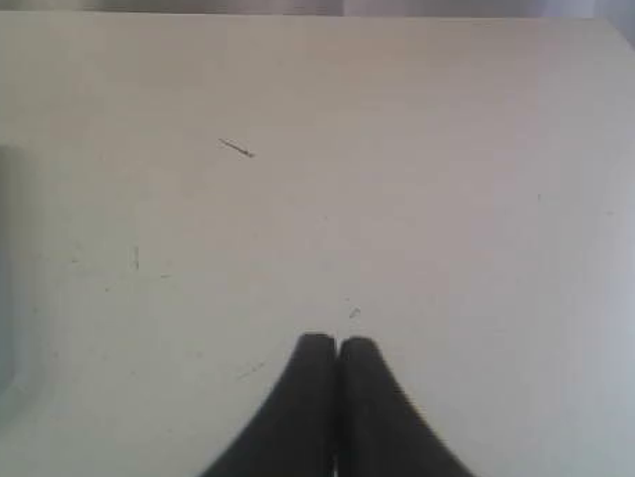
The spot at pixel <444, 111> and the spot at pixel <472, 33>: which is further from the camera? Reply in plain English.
That's the spot at pixel <472, 33>.
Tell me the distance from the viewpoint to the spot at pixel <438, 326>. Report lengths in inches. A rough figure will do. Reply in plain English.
Depth: 13 inches.
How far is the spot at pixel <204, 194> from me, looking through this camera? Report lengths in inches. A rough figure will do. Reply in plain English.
17 inches from the camera.
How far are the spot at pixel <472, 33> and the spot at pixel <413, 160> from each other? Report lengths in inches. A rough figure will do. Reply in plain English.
It comes to 9 inches.
